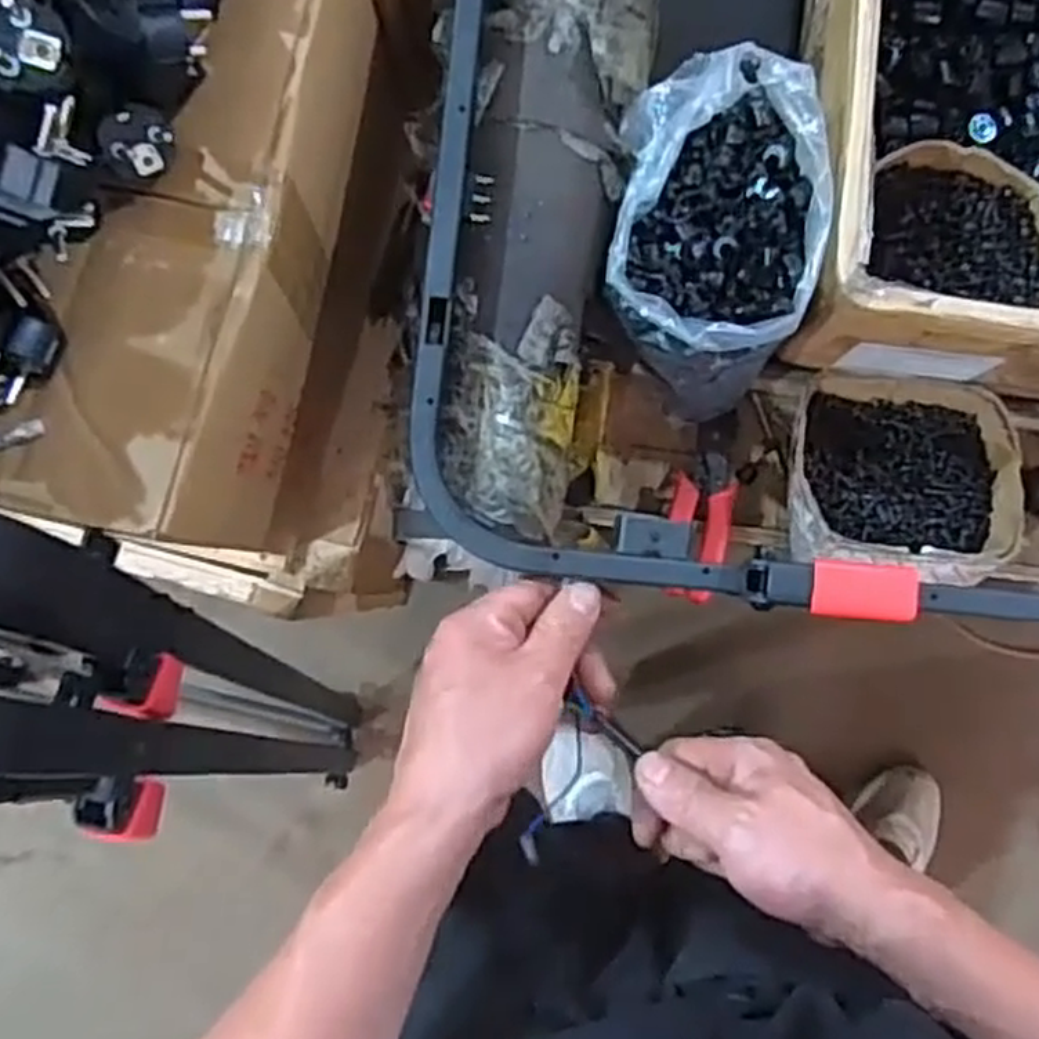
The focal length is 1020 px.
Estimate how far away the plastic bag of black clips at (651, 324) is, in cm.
68.4
